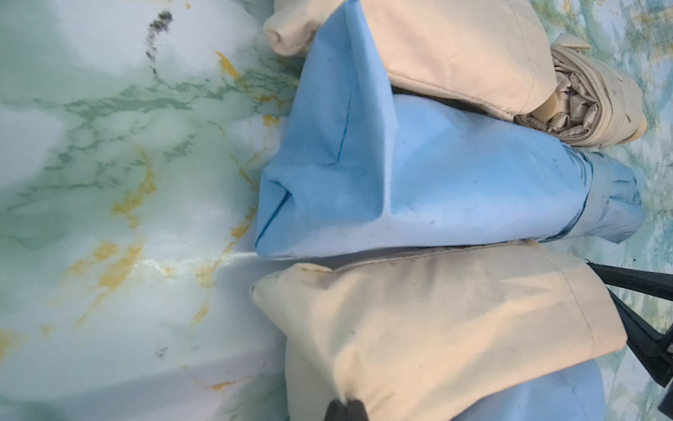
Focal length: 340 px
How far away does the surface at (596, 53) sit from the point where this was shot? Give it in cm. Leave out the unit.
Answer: 32.9
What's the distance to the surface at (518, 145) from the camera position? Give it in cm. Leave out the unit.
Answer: 14.0
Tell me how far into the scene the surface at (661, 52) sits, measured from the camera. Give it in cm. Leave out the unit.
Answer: 47.5
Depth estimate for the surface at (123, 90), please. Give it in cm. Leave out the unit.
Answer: 10.1
